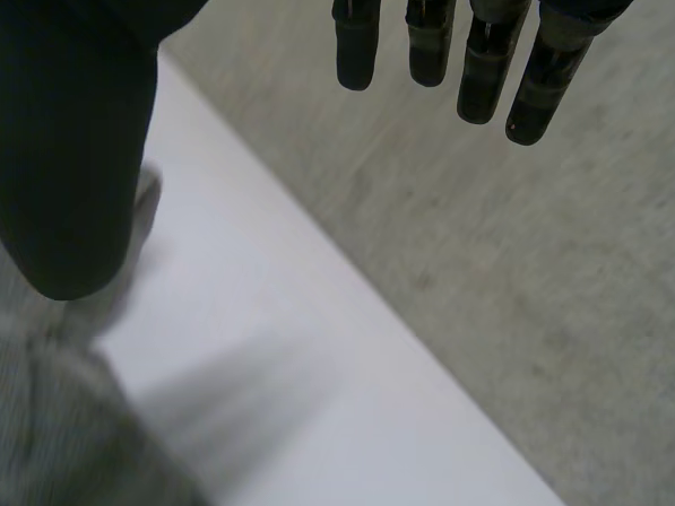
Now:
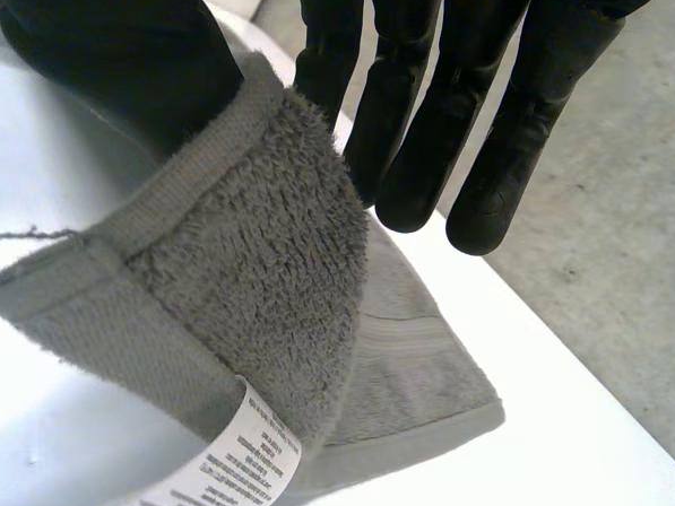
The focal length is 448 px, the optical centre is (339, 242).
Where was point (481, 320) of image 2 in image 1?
[336, 332]
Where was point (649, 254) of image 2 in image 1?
[487, 264]
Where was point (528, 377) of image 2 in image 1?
[374, 384]
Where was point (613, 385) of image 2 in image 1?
[460, 378]
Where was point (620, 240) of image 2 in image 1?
[465, 251]
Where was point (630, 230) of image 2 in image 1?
[473, 243]
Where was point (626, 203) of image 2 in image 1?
[470, 219]
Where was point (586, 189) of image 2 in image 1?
[438, 205]
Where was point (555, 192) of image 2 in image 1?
[413, 207]
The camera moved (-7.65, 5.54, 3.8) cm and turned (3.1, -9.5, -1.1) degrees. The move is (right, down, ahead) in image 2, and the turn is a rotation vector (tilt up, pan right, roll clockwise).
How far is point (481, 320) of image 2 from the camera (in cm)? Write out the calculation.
Match in image 1: (336, 332)
Lens distortion: small
Corrected for the turn = (336, 332) rotated by (-3.1, 9.5, 1.1) degrees = (409, 360)
Parallax in x = 409 − 481 = -72 px
Pixels from centre = 409 − 339 = 70 px
Depth = (focal length × move right − pixels from centre × move ahead) / parallax = (448 × (-7.65) − 70 × 3.8) / (-72) = (-3427.2 − 266) / (-72) = -3693.2 / (-72) = 51.3 cm
